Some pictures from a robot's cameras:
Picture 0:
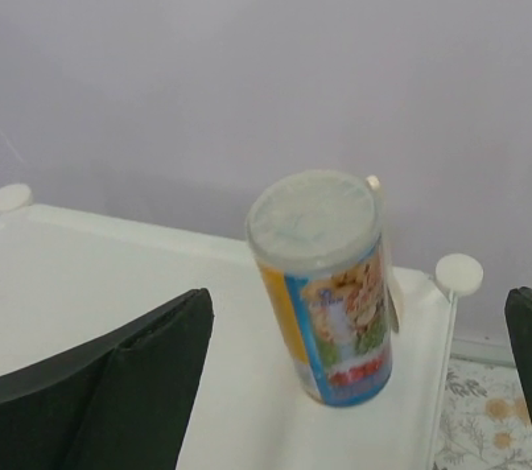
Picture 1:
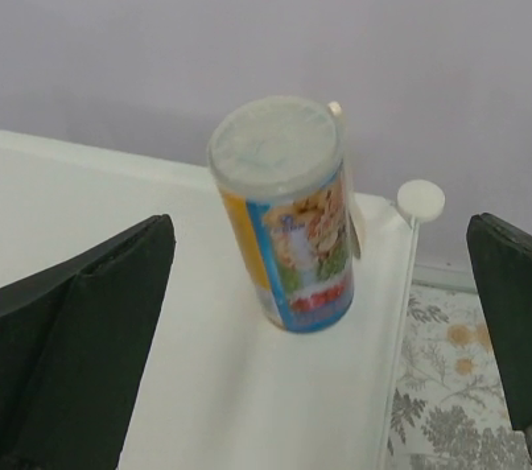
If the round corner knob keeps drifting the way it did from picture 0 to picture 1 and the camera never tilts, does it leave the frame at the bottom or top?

top

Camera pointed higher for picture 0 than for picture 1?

yes

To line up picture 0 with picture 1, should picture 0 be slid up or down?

up

